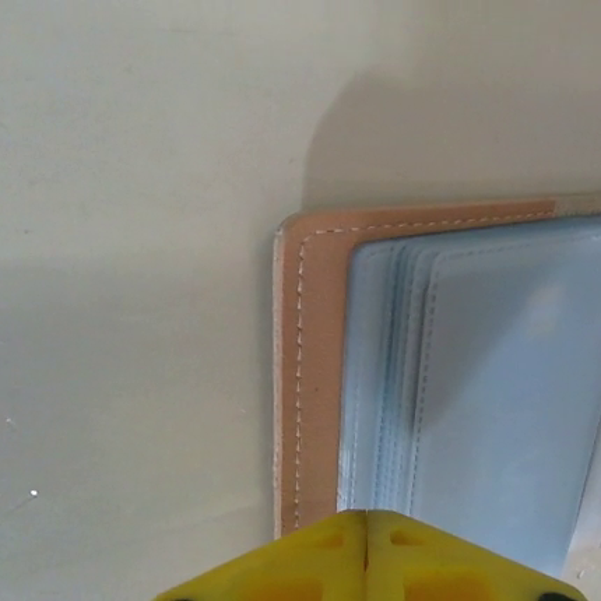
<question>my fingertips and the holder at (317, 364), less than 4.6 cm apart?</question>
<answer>Yes</answer>
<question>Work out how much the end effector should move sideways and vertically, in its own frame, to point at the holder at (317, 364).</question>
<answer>Left by 0.8 cm / up by 2.8 cm</answer>
